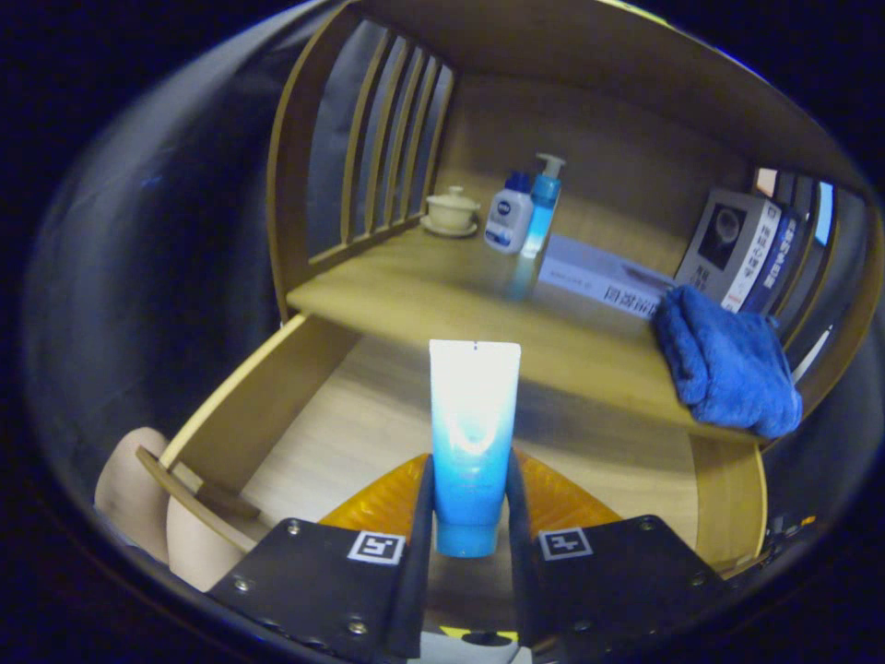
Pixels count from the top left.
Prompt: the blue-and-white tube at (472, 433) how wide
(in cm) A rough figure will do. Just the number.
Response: 3

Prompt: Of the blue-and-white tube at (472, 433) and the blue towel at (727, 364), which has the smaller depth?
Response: blue-and-white tube

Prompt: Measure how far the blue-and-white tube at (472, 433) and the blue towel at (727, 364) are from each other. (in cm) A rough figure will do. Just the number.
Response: 22

